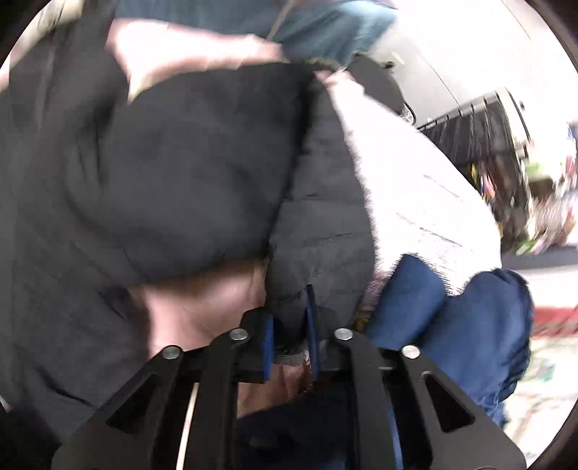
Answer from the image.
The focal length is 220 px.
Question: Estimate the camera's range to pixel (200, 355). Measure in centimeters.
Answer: roughly 7 cm

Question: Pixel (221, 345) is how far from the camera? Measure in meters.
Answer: roughly 0.07 m

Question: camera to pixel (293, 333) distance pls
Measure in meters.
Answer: roughly 0.11 m

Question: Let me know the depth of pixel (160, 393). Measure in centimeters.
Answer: roughly 5 cm

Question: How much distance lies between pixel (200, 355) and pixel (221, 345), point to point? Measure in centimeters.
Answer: roughly 1 cm

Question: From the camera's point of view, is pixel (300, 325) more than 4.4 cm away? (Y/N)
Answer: Y

